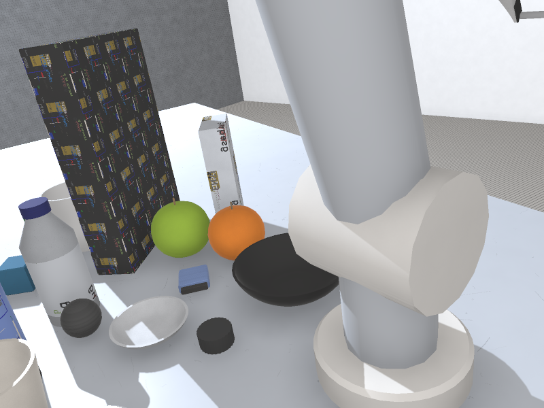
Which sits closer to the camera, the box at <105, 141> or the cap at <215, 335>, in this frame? The cap, I think.
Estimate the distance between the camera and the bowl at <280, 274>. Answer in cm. Close to 56.1 cm.
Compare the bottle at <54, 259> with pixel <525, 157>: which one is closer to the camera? The bottle at <54, 259> is closest.
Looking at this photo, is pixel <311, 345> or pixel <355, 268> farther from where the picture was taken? Looks like pixel <311, 345>.
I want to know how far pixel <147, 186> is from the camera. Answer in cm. Roughly 67.6 cm.
